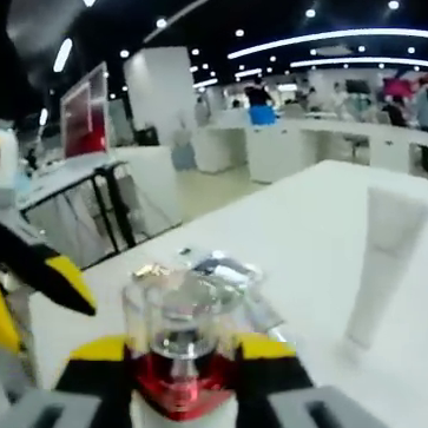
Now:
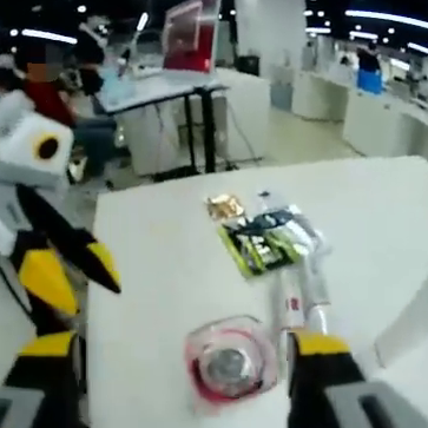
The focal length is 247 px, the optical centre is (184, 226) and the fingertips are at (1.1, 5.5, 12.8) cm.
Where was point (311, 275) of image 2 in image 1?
[255, 304]
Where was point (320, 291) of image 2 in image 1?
[269, 315]
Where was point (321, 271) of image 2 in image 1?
[264, 298]
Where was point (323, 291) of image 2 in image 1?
[273, 314]
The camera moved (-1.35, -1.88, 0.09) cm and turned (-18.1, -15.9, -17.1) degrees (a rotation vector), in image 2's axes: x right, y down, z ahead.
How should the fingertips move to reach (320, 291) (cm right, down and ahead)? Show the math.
Match in image 1: (269, 315)
Lens distortion: noticeable, but triangulation still works here
Corrected for the turn = (269, 315) rotated by (18.1, 15.9, 17.1) degrees = (323, 272)
Shift in y = 272 - 291 = -19 px
Pixels from centre = 272 - 226 = 46 px
Depth = (focal length * move down - pixels from centre * move ahead) / shift = (247 * (-1.88) - 46 * 0.09) / (-19) = (-464.36 - 4.14) / (-19) = -468.5 / (-19) = 24.7 cm
Right of the camera: about 15.7 cm
Down from the camera: about 7.6 cm
Offset = (right, down, depth) - fingertips = (15.7, 7.6, 24.7) - (1.1, 5.5, 12.8) = (14.6, 2.1, 11.9) cm
Between the fingers? no
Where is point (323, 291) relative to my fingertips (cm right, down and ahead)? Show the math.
Match in image 1: (273, 314)
Lens distortion: noticeable, but triangulation still works here
Corrected for the turn = (273, 314) rotated by (18.1, 15.9, 17.1) degrees = (328, 272)
Shift in y = 272 - 291 = -19 px
Pixels from centre = 272 - 226 = 46 px
Depth = (focal length * move down - pixels from centre * move ahead) / shift = (247 * (-1.88) - 46 * 0.09) / (-19) = (-464.36 - 4.14) / (-19) = -468.5 / (-19) = 24.7 cm
Right of the camera: about 16.2 cm
Down from the camera: about 7.6 cm
Offset = (right, down, depth) - fingertips = (16.2, 7.6, 24.7) - (1.1, 5.5, 12.8) = (15.1, 2.1, 11.9) cm
Between the fingers? no
